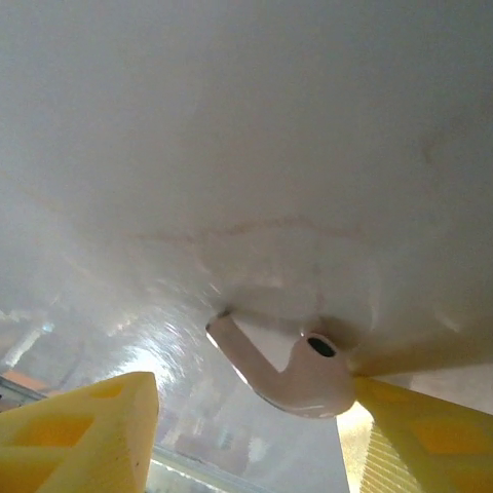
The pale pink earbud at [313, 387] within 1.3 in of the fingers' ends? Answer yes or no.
yes
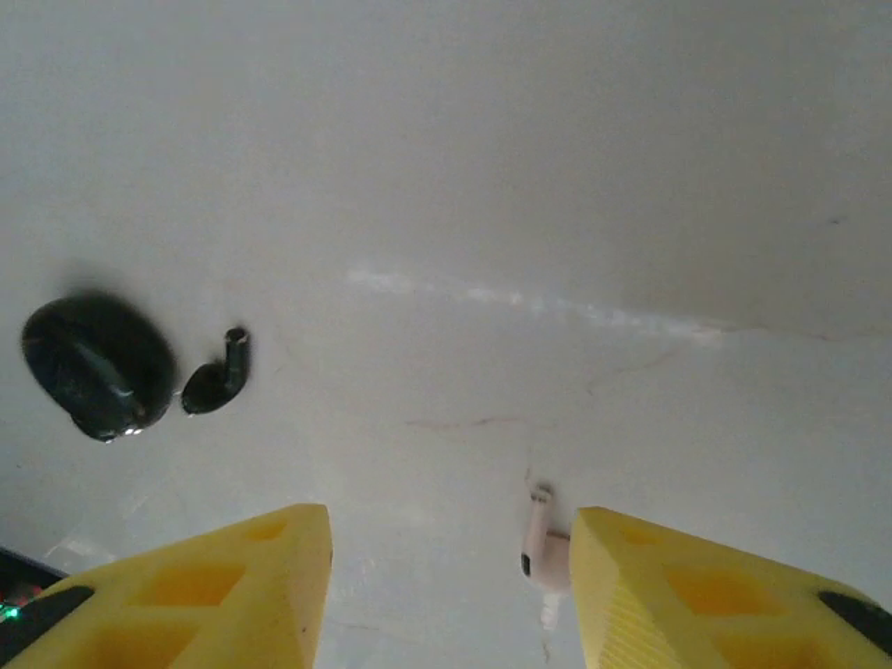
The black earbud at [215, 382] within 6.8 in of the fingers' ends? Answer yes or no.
yes
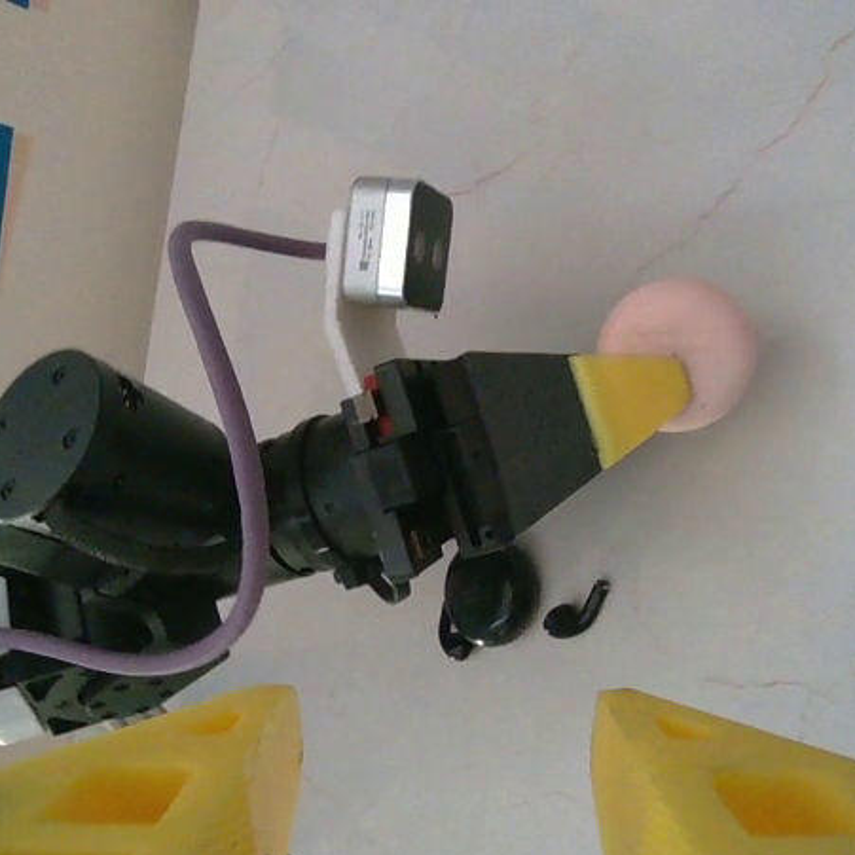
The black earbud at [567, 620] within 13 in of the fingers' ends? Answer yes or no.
yes
